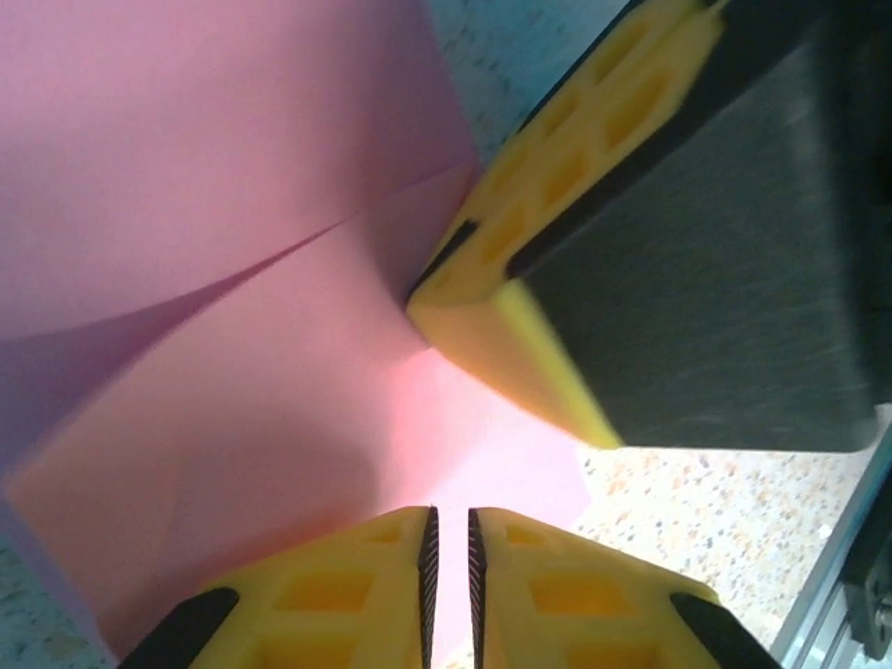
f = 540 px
Operator: Is the gripper pointing at the pink paper at [184, 138] tightly enough, meaning within 50 mm?
A. Yes
B. No
Robot: B.
Operator: How far does the arm still need to advance before the fingertips are even with the pink paper at [184, 138]?
Robot: 13 mm
